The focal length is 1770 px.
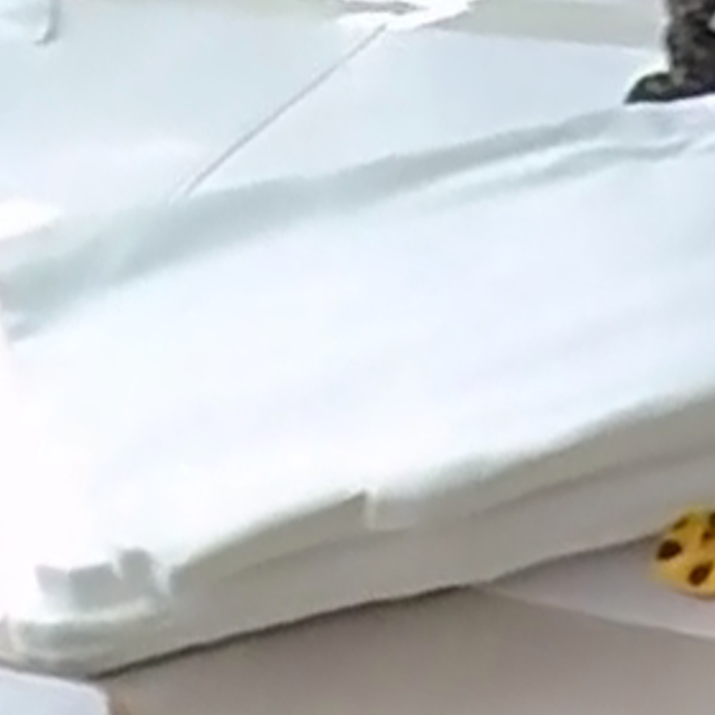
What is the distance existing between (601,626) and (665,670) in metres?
0.025

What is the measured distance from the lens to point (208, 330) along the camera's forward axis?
56.3 cm

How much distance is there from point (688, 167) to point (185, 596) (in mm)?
259

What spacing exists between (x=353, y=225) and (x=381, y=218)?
0.044ft

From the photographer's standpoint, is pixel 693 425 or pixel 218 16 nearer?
pixel 693 425

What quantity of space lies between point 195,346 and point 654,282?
14.7 cm

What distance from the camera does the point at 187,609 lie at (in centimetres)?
50.0

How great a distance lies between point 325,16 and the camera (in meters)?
1.021

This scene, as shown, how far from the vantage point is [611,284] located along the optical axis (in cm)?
57.0

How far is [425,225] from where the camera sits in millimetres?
599

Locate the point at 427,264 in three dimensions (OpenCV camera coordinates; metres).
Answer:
(0.022, -0.030, 0.573)

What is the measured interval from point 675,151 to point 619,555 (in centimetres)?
17.0

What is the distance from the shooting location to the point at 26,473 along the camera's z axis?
56.3cm

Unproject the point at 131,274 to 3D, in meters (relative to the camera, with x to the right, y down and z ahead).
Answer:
(-0.074, -0.027, 0.575)

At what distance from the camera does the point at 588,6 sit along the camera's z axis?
0.998 m

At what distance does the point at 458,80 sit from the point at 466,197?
317 mm

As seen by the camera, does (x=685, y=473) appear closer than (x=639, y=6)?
Yes

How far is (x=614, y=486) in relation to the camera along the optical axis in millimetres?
534

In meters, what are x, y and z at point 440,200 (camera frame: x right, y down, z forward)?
(0.028, -0.054, 0.617)

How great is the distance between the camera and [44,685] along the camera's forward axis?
488 mm
